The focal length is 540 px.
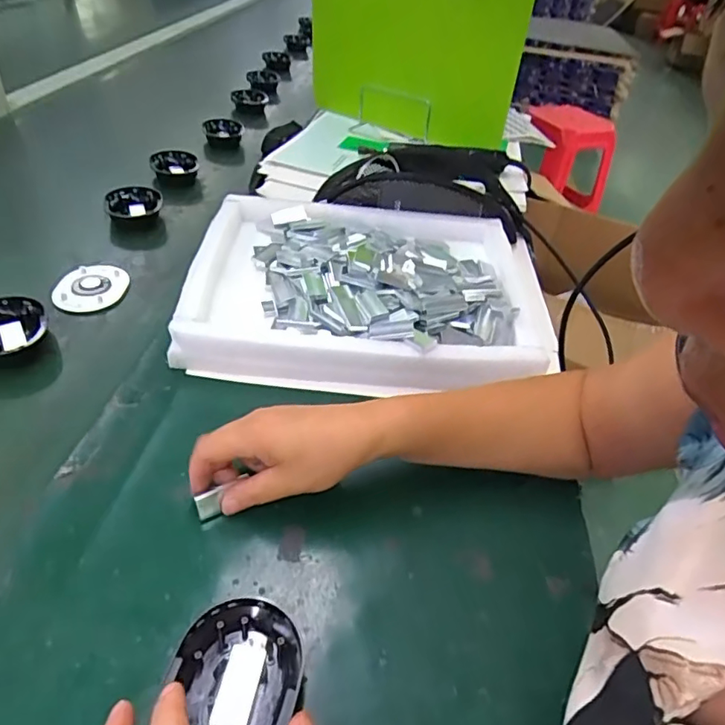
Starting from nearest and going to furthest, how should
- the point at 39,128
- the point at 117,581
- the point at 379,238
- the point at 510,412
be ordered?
the point at 117,581, the point at 510,412, the point at 379,238, the point at 39,128

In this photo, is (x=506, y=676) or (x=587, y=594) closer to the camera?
(x=506, y=676)

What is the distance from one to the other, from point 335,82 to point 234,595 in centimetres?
97.8

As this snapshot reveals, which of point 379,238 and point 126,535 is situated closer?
point 126,535

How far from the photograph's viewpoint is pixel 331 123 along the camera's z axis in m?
1.031

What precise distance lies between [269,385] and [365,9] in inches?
32.81

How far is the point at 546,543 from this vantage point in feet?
1.328

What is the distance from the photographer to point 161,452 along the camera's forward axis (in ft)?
1.432

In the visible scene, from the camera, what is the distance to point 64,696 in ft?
0.992

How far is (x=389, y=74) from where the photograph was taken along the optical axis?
1.151 m

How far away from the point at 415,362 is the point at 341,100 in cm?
80.0

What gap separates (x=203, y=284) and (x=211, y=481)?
0.233 metres

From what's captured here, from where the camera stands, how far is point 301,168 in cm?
84.2

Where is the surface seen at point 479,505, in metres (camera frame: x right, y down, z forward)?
(0.094, 0.114, 0.432)

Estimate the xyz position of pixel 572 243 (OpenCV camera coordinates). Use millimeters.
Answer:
(559, -318, 1440)

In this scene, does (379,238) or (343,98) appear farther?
(343,98)

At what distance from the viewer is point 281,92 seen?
117.7 cm

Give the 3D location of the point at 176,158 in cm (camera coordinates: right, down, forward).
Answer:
(-28.9, -31.7, 84.1)

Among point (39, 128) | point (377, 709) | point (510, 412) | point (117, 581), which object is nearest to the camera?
point (377, 709)

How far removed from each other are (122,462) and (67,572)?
0.090 meters

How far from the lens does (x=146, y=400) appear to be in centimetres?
47.8

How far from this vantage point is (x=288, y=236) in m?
0.653

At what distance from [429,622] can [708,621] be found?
18.5 cm
